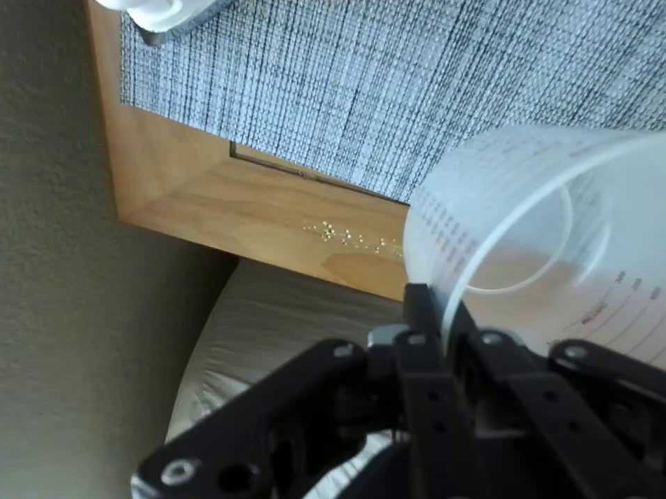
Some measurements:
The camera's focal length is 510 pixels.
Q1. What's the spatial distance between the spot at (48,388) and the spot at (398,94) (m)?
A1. approximately 0.426 meters

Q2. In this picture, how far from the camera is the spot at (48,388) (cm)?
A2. approximately 48.1 centimeters

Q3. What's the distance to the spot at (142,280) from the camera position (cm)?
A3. approximately 57.8 centimeters

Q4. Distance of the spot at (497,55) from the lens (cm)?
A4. approximately 23.6 centimeters

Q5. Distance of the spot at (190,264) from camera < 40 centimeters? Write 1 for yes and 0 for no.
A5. 0

